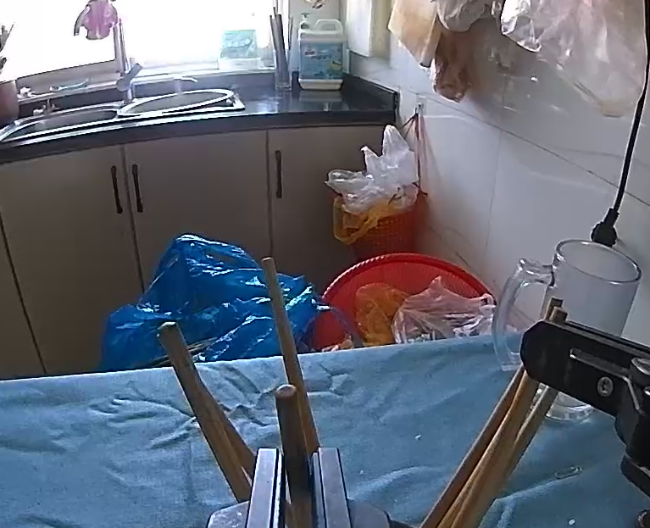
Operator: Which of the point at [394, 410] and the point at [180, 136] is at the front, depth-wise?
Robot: the point at [394, 410]
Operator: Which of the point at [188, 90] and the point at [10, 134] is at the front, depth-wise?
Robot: the point at [10, 134]
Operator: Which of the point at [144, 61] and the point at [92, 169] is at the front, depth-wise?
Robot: the point at [92, 169]
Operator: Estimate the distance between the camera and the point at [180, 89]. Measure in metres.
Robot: 1.61m
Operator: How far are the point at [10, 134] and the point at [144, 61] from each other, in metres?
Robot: 0.59m
